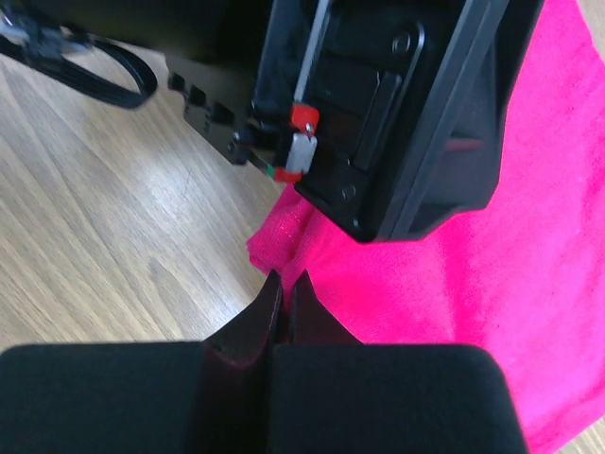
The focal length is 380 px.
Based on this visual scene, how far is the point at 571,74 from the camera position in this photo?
0.184m

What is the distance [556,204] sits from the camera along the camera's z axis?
198 millimetres

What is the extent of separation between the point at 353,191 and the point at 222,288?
0.475ft

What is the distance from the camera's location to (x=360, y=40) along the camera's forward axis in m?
0.081

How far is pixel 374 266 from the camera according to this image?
18.7 centimetres

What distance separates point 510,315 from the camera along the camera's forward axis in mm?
204

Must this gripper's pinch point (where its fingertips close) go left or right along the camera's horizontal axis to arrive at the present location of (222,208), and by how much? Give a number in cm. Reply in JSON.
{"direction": "left", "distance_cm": 4.0}

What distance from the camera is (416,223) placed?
0.312ft

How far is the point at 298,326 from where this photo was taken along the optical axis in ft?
0.293

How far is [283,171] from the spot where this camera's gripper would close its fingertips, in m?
0.063

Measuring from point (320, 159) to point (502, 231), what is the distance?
14.5 cm

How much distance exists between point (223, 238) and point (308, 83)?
131 millimetres

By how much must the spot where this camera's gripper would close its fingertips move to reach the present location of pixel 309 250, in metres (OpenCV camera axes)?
(0.007, -0.011, 0.006)

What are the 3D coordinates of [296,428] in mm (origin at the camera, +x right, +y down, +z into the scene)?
(-1, 16, 30)

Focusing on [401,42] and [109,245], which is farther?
[109,245]

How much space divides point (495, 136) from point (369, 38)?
0.184 ft

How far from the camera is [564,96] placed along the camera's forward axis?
18.7 centimetres

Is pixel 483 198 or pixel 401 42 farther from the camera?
pixel 483 198

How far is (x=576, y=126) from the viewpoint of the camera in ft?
0.626

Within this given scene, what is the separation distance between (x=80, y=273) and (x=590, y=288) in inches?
11.20

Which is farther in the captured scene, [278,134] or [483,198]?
[483,198]

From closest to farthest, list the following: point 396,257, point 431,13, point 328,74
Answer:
point 431,13, point 328,74, point 396,257

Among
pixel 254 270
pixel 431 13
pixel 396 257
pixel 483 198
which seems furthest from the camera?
pixel 254 270

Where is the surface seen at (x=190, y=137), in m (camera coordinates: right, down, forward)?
(-0.060, -0.049, 0.197)

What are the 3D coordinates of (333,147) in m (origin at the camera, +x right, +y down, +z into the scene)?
(0.007, -0.020, 0.090)

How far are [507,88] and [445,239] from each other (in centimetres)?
10.5

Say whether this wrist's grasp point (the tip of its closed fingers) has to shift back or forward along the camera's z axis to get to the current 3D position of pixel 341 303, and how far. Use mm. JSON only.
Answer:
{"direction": "forward", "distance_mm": 41}
